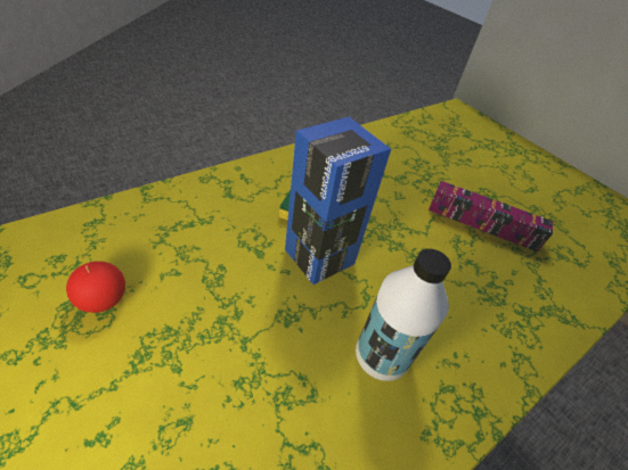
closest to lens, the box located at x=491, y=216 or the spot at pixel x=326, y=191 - The spot at pixel x=326, y=191
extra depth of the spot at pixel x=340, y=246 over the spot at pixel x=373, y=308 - 95 mm
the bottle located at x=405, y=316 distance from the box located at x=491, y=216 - 354 mm
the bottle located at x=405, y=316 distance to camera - 345 mm
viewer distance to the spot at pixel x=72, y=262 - 495 mm
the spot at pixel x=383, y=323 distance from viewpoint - 369 mm
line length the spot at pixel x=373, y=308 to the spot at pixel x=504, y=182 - 509 mm
